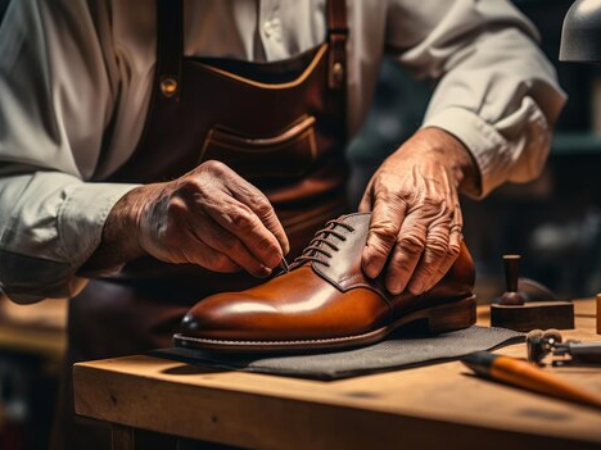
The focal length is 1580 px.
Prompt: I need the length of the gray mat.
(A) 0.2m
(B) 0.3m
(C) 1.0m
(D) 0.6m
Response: B

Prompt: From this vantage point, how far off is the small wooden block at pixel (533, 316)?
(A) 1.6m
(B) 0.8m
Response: A

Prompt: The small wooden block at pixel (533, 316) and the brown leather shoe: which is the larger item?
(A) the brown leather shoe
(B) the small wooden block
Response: A

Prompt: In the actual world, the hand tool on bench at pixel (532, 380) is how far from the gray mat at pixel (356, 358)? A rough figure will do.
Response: 0.2m

